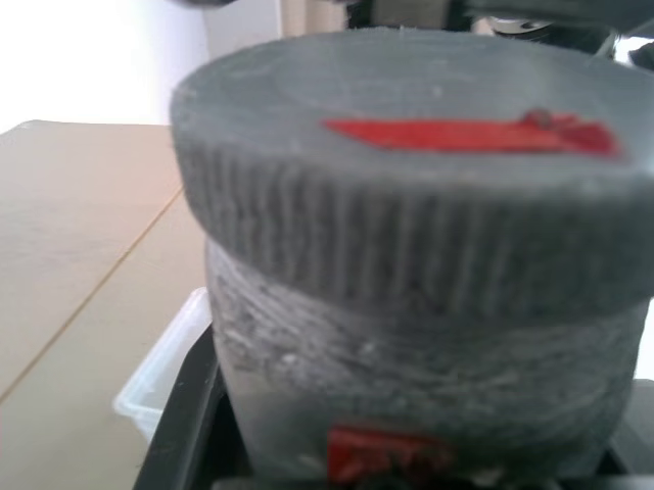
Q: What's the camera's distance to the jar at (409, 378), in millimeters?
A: About 56 mm.
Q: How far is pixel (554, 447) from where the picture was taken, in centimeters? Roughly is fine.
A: About 6 cm.
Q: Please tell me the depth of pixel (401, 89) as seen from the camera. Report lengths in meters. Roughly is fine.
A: About 0.06 m.
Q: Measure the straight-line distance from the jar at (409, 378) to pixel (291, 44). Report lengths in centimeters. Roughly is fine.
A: About 6 cm.
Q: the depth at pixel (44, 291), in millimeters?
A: About 334 mm.
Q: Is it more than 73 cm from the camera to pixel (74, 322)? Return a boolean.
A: False
